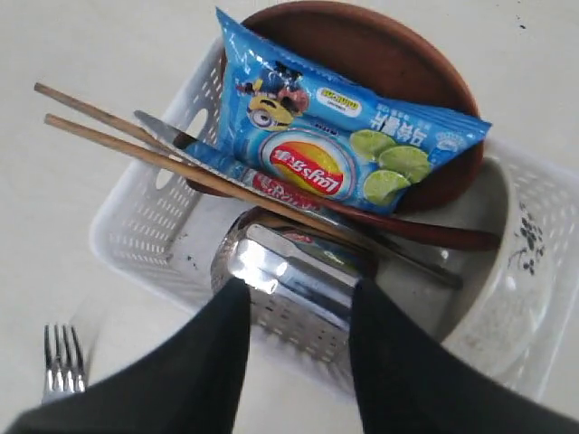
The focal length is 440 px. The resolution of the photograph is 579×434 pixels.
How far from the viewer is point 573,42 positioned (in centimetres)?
34.0

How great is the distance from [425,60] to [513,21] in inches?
8.04

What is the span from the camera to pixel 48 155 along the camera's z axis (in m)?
0.315

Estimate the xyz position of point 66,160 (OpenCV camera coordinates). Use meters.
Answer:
(-0.155, -0.028, 0.314)

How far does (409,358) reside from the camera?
0.078m

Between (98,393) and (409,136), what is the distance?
0.172m

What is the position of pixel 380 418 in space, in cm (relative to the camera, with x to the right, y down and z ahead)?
(1.8, 4.2, 8.6)

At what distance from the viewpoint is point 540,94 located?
0.329 metres

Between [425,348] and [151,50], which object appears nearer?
[425,348]

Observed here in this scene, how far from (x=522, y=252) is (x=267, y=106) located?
0.432 feet

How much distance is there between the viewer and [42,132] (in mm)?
319

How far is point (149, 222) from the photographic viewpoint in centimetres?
26.2

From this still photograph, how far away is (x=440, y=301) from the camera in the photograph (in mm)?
283

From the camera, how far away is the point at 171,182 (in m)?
0.264

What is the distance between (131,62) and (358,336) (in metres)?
0.296

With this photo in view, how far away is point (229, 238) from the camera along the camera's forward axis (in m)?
0.248

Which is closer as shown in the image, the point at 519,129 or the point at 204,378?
the point at 204,378

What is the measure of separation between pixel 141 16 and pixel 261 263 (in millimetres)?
226

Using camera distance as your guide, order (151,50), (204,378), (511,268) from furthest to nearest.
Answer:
1. (151,50)
2. (511,268)
3. (204,378)

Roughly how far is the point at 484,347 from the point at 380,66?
0.131m

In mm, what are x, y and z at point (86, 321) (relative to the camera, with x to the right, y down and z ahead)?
(-129, 77, 287)

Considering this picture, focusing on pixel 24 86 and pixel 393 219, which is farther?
pixel 24 86

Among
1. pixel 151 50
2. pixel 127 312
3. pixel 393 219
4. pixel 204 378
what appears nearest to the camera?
pixel 204 378
